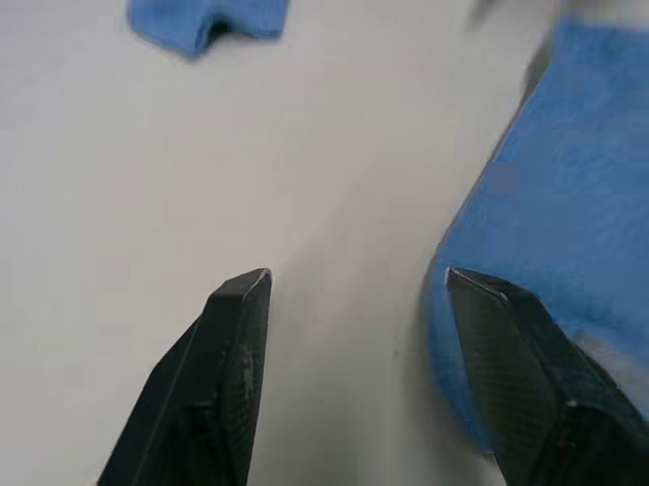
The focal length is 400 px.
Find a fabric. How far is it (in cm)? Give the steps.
Location: (176, 24)
Edge pixels: (133, 28), (282, 28)
Size in the image = 282 − 133 = 149 px
Actual size ≈ 9.0 cm
Distance from the camera = focal length × actual size / size in the image = 400 × 9.0 / 149 = 24.2 cm
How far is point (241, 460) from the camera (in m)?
0.07
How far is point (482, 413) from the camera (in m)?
0.08
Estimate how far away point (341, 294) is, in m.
0.13
